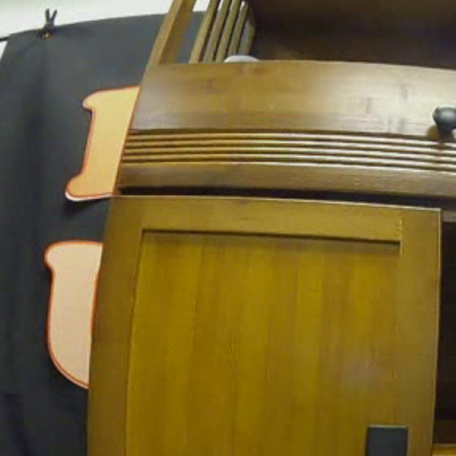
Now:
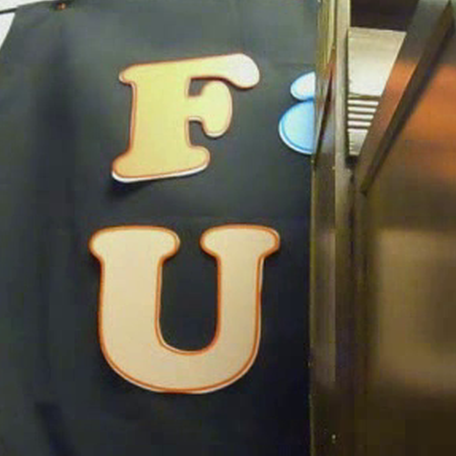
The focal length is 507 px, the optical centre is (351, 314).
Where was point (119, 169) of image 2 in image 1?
[71, 189]
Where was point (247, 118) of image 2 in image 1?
hidden
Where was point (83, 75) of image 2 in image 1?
[55, 101]
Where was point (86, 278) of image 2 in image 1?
[42, 286]
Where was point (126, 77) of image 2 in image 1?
[88, 103]
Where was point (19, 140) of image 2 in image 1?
[1, 161]
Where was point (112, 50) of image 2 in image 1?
[82, 76]
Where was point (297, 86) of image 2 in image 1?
hidden
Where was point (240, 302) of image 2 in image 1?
hidden
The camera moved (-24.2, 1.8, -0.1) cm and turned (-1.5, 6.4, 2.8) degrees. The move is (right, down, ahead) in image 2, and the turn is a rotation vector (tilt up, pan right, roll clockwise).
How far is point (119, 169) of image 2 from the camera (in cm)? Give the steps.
Same point in image 1: (71, 189)
Lens distortion: too large to triangulate
Depth ≈ 78.2 cm
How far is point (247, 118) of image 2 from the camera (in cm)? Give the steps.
Same point in image 1: hidden, so can't triangulate
Depth ≈ 81.7 cm
